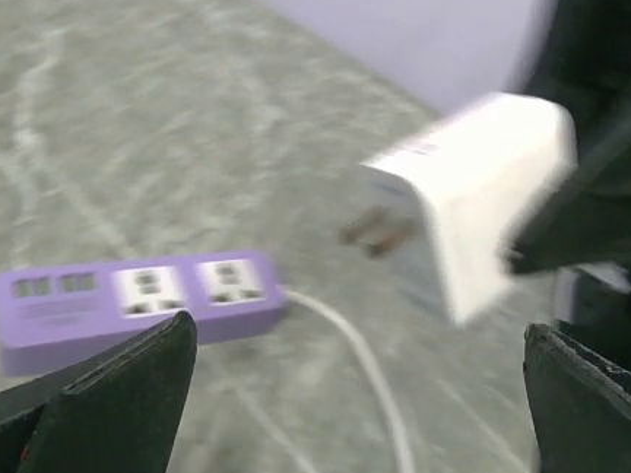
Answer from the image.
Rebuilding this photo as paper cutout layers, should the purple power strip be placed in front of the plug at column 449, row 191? no
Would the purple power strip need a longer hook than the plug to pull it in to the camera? yes
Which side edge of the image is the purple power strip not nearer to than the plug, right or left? right
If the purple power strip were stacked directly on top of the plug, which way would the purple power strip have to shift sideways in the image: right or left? right
